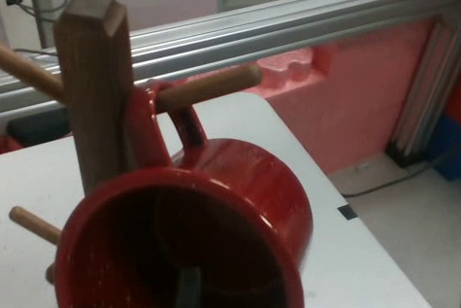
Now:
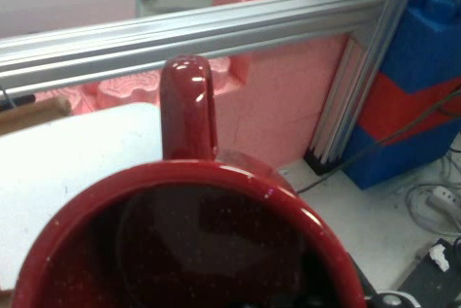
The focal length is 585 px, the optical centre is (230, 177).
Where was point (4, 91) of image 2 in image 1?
hidden
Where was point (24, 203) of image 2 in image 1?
hidden
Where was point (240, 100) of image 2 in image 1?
[322, 92]
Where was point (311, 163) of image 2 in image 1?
[393, 156]
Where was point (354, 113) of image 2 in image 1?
[441, 101]
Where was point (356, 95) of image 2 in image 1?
[443, 82]
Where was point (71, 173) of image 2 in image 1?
hidden
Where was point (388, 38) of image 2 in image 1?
out of view
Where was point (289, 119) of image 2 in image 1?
[372, 110]
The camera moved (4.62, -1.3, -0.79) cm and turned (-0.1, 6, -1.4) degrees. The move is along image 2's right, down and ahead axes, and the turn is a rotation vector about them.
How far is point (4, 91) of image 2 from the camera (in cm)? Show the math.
In image 1: hidden, so can't triangulate
Estimated depth ≈ 81.2 cm
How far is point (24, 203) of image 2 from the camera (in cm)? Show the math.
In image 1: hidden, so can't triangulate
Estimated depth ≈ 58.3 cm
